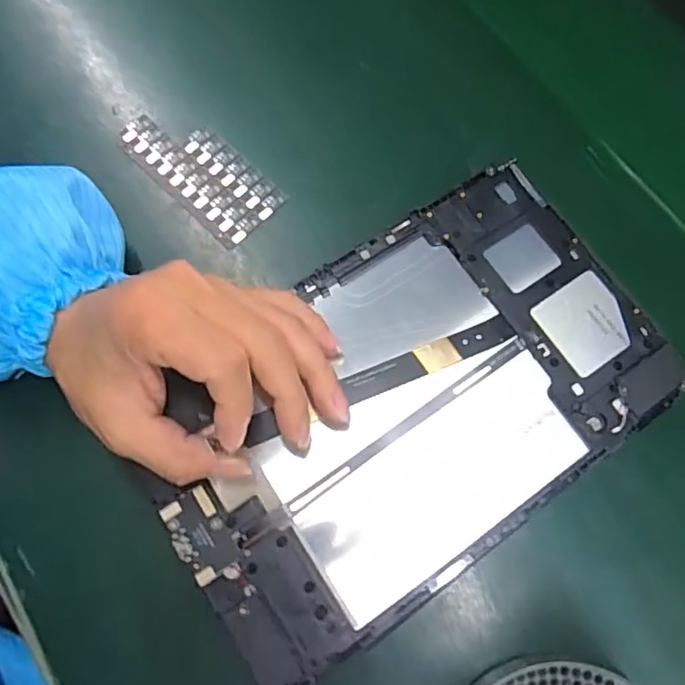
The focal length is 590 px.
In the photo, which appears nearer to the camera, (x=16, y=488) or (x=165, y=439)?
(x=165, y=439)

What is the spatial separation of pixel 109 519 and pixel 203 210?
0.164 m

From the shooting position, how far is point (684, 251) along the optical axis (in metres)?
0.320

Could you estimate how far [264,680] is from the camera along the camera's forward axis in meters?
0.242

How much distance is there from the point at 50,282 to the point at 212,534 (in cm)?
12.8

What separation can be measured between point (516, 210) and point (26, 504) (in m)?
0.278

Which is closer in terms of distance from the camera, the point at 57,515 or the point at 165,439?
the point at 165,439

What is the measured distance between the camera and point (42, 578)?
0.280 m

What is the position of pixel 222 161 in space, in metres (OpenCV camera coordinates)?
(-0.068, -0.102, 0.336)

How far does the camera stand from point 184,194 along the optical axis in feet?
1.087

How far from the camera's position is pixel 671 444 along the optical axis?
288mm

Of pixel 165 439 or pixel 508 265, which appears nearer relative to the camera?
pixel 165 439

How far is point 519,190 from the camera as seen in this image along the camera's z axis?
0.997 ft

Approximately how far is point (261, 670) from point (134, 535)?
0.087m

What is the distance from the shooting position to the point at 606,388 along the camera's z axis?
0.899 ft

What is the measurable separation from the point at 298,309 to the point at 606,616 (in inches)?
7.72

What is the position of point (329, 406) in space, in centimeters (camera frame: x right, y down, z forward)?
(-0.5, 2.7, 25.2)

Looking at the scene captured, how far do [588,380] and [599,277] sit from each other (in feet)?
0.179

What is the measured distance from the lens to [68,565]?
0.925ft

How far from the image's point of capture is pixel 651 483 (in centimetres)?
28.4

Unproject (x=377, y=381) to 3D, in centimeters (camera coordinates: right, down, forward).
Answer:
(1.7, 1.8, 27.9)
